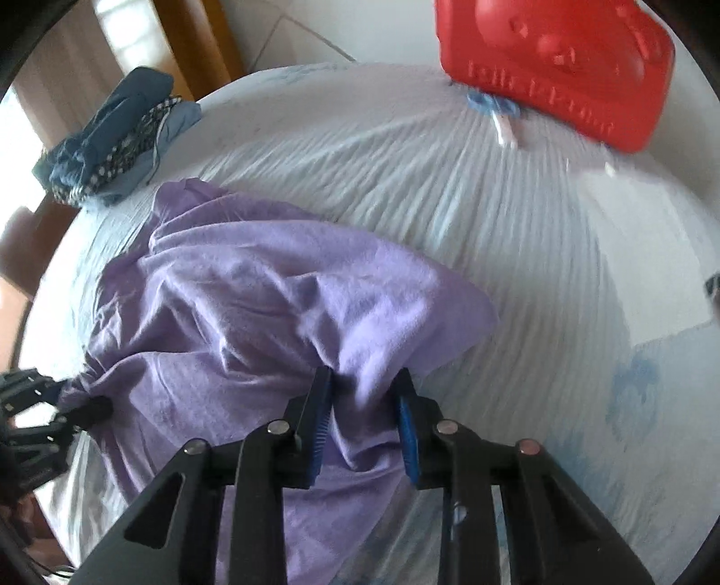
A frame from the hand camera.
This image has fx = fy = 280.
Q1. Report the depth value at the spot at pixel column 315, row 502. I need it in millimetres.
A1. 101 millimetres

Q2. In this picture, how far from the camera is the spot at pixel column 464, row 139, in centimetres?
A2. 19.9 centimetres

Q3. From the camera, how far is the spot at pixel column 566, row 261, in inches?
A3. 5.4 inches

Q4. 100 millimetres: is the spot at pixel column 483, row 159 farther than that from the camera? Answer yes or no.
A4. yes

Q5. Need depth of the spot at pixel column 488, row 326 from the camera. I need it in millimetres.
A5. 124 millimetres

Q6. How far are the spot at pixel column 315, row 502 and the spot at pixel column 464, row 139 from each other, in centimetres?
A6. 27.7 centimetres

